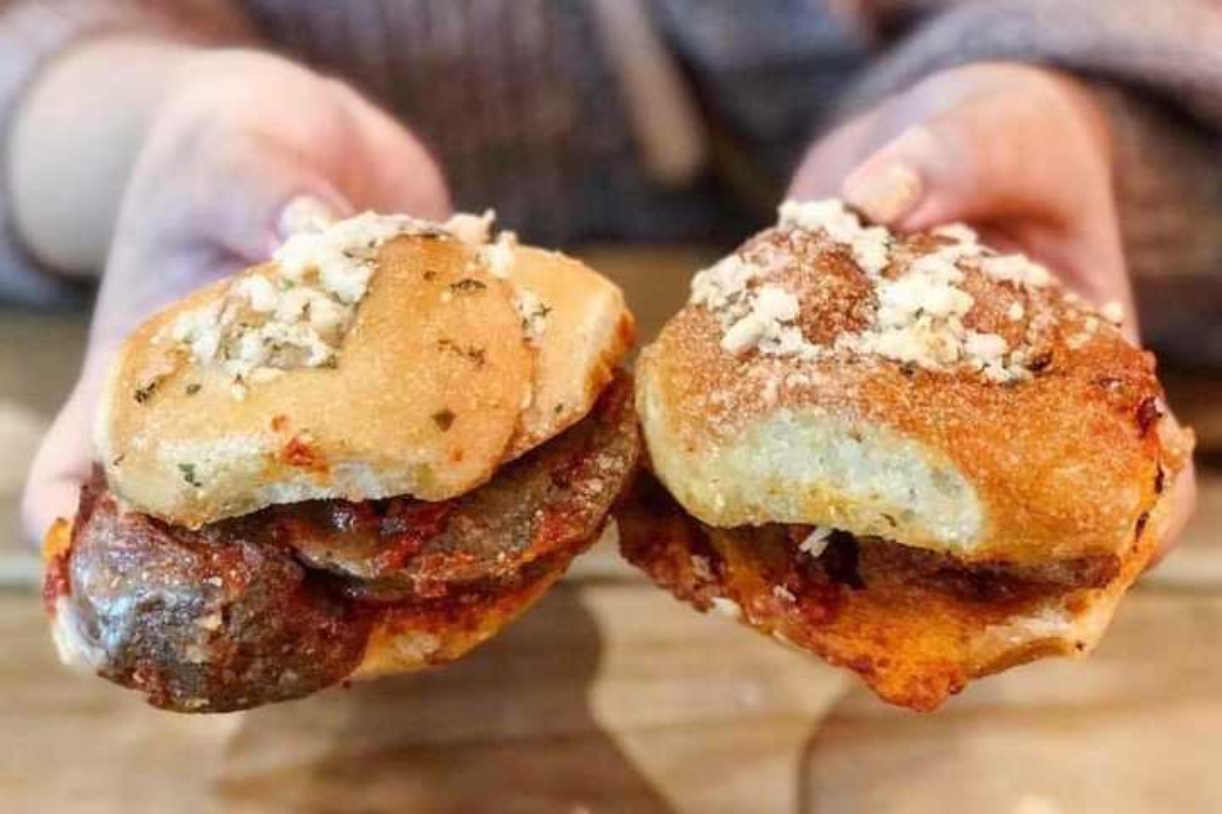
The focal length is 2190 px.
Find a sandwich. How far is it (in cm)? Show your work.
Position in the image: (345, 462)
Endpoints: (55, 635), (620, 304)
Apparent size = sqrt((620 - 55)^2 + (635 - 304)^2) = 655 px
True size: about 10.6 cm
Depth = focal length * true size / apparent size = 2190 * 10.6 / 655 = 35.4 cm
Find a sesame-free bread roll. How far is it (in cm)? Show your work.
Position in the image: (898, 455)
Endpoints: (639, 389), (1163, 516)
Apparent size = sqrt((1163 - 639)^2 + (516 - 389)^2) = 539 px
True size: about 8.7 cm
Depth = focal length * true size / apparent size = 2190 * 8.7 / 539 = 35.3 cm
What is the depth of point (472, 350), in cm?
35.4
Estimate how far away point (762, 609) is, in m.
0.368
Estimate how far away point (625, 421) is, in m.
0.370
